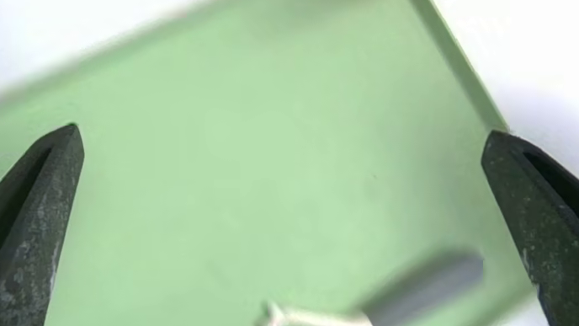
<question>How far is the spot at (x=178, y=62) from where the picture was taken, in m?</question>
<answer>0.336</answer>
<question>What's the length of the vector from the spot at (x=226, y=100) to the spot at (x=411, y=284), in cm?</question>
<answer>16.0</answer>
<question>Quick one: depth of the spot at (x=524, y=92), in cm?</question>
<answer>41.4</answer>
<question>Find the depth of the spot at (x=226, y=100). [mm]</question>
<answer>341</answer>
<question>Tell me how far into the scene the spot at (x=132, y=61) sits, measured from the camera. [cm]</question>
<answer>32.7</answer>
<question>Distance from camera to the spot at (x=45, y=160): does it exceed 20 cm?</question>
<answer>no</answer>
